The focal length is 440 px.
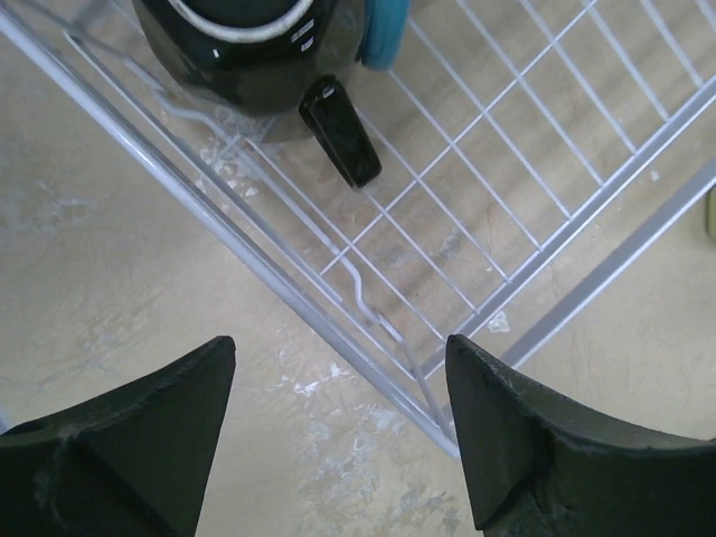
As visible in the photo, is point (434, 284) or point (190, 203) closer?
point (190, 203)

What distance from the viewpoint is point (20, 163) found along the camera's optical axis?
0.265 m

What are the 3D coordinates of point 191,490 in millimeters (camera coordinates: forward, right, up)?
(109, -43, -55)

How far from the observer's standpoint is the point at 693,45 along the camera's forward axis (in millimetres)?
290

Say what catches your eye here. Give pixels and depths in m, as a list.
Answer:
- black mug (247,50): 0.122 m

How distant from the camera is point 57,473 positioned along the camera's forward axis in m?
0.061

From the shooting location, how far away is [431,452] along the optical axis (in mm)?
335

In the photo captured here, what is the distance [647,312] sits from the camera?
1.080 ft

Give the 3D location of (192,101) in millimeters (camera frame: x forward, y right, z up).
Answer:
(265, -105, 105)

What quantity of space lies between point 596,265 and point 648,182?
0.068 m

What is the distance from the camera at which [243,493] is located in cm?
32.7

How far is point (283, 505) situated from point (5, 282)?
24.9 cm

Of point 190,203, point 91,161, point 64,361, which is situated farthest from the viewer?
point 64,361

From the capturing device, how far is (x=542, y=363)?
329 millimetres

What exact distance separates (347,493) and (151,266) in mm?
222

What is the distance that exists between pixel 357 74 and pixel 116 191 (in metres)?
0.169

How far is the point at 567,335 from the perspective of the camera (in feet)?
1.072

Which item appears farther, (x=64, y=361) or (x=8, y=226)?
(x=64, y=361)
